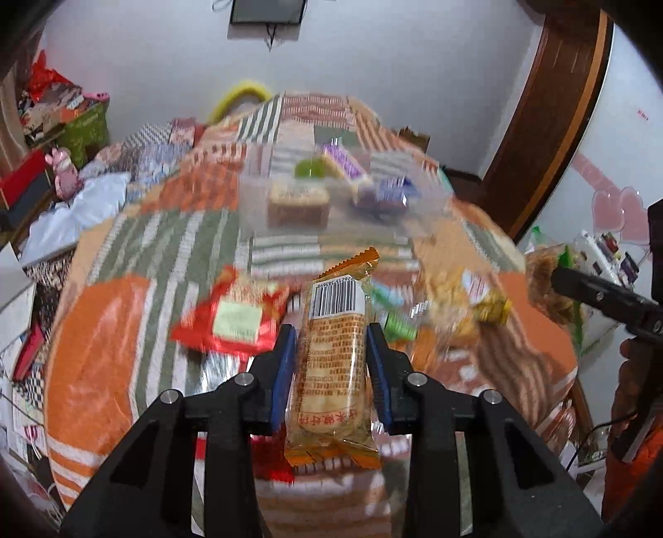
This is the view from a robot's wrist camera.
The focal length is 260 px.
From the lens, the cracker pack at (331, 364) is about 3.8 inches away.
The spot at (469, 254) appears at a camera distance of 13.3 inches.
The segment joining the cracker pack at (331, 364) and the spot at (280, 176) has a length of 15.3 inches.
The spot at (441, 266) appears at a camera distance of 12.0 inches.
The spot at (233, 81) is at a depth of 45.0 inches.
The spot at (233, 81) and the spot at (234, 65) are 4.2 inches apart.
